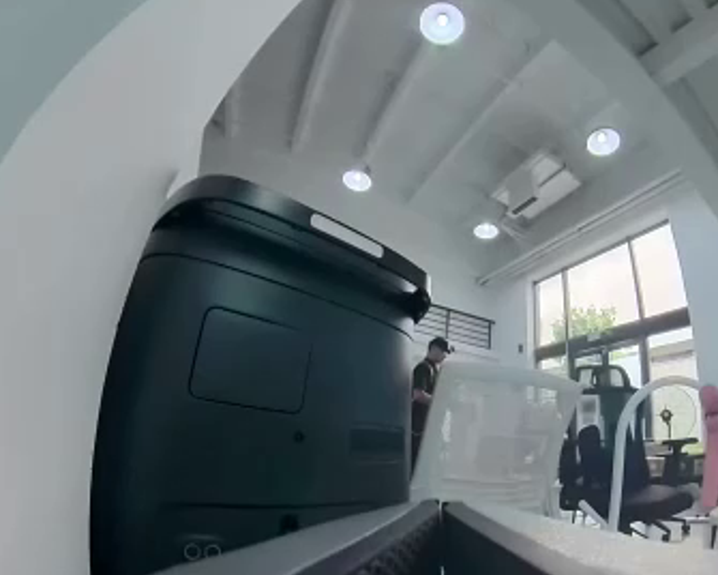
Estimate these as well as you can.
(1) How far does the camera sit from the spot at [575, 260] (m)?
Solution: 5.55 m
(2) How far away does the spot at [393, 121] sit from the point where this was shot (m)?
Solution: 5.25 m
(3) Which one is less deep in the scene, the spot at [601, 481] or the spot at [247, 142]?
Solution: The spot at [601, 481]
